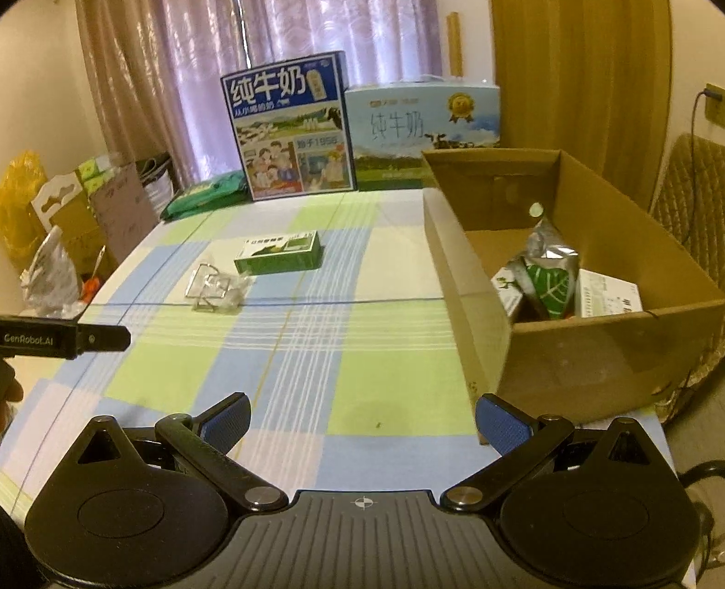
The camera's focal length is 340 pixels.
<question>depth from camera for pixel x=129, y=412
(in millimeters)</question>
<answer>305 mm</answer>
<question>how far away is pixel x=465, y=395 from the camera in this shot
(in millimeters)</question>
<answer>289 mm</answer>
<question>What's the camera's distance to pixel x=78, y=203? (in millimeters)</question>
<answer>931 mm</answer>
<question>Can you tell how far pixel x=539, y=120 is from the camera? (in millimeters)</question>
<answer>629 mm</answer>
